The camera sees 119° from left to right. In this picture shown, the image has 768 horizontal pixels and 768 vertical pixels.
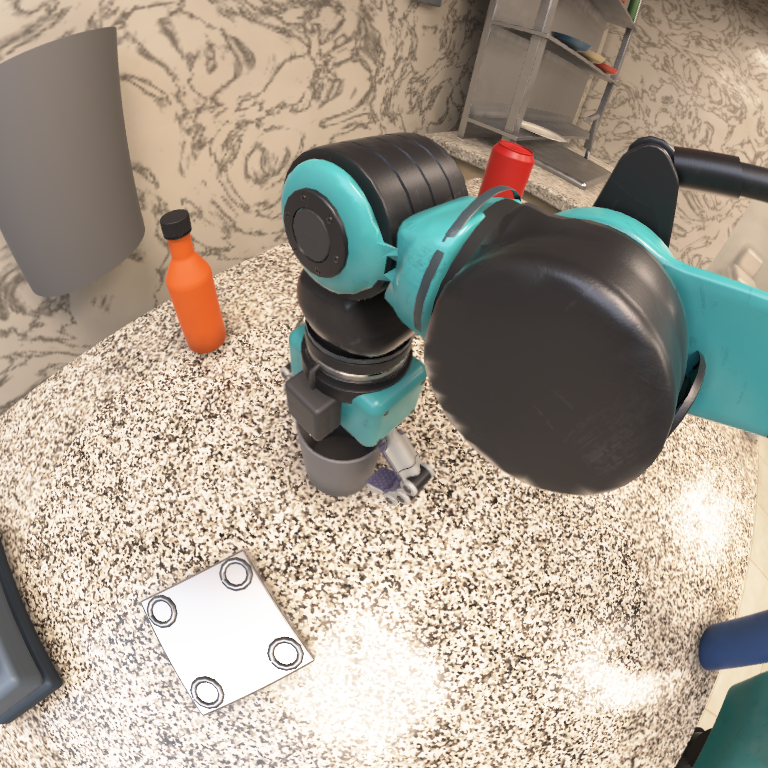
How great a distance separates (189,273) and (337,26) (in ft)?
3.202

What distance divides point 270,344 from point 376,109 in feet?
3.576

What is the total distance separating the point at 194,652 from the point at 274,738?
0.113m

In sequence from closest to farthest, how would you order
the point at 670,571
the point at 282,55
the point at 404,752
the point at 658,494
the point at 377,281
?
the point at 377,281 < the point at 404,752 < the point at 670,571 < the point at 658,494 < the point at 282,55

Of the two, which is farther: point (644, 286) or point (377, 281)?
point (377, 281)

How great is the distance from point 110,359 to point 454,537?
20.66 inches

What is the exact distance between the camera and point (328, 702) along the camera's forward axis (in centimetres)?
25.2

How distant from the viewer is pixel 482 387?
110mm

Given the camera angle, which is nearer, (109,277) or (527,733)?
(527,733)

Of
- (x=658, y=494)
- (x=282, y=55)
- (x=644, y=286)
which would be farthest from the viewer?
(x=282, y=55)

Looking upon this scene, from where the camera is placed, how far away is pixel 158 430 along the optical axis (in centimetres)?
39.2

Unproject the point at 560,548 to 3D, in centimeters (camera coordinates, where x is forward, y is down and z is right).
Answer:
(37.2, 19.4, 20.9)

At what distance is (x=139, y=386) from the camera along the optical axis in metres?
0.423

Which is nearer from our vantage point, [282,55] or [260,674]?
[260,674]

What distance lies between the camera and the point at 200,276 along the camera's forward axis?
1.249 feet

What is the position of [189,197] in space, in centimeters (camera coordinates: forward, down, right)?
(82.0, -50.8, -53.0)

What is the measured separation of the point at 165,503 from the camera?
1.125ft

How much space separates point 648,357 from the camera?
6.7 cm

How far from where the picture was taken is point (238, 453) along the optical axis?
1.293 feet

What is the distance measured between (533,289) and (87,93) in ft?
2.259

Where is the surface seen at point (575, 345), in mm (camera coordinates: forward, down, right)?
(79, -9, 45)

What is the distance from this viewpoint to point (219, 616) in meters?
0.274

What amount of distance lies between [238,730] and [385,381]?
355 millimetres
